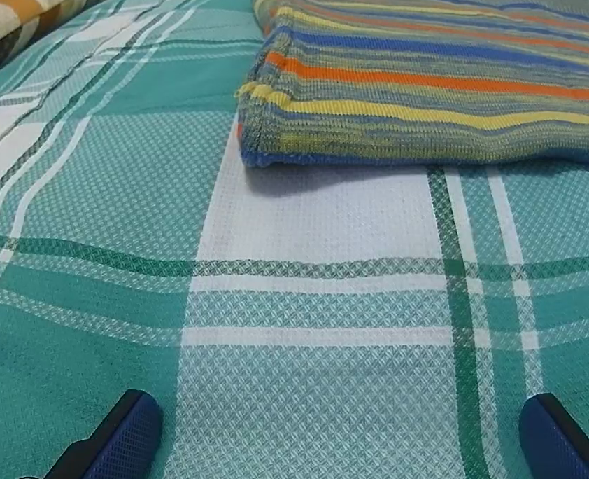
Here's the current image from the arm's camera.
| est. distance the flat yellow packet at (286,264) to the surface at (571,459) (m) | not in view |
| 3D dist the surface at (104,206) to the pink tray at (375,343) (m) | not in the image |
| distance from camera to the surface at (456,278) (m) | 0.109 |
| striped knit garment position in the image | (496,93) |
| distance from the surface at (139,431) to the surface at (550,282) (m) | 0.112 |
